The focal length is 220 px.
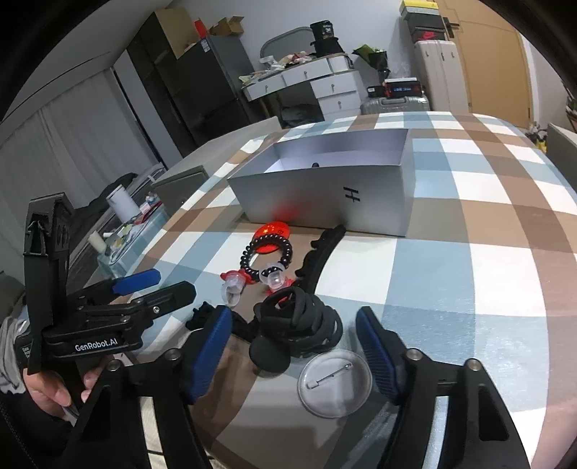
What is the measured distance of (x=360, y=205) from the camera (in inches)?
6.63

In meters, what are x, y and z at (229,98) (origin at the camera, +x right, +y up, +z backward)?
(-0.610, 1.414, -1.647)

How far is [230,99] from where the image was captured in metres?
1.652

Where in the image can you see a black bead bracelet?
(267,258)

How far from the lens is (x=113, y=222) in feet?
3.774

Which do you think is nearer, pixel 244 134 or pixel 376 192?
pixel 376 192

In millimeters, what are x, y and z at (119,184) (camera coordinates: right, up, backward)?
(-1816, 688, -1692)

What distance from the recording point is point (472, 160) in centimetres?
20.9

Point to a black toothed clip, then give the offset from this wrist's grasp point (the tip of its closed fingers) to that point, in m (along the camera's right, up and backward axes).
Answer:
(322, 252), offset (0.021, 0.035, -0.046)

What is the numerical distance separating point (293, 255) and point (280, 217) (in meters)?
0.053

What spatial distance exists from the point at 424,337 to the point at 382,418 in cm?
5.3

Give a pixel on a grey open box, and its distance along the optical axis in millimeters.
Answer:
(324, 194), 180 millimeters

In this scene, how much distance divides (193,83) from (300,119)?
1.198 m

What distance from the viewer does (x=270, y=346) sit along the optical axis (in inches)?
4.61

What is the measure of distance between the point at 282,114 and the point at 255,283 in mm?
2093

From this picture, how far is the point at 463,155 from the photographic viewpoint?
0.223 m

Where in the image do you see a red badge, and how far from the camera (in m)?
(272,231), 0.228 m

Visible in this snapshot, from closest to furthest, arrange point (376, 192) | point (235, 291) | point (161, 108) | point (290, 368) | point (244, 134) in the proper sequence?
point (290, 368)
point (376, 192)
point (235, 291)
point (244, 134)
point (161, 108)

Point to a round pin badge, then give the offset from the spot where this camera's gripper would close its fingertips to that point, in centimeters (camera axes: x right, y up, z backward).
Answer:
[333, 382], offset (2.1, -3.9, 1.9)

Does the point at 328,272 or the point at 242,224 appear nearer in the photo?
the point at 328,272

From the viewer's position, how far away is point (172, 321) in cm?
19.3

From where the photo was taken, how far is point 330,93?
54.24 inches
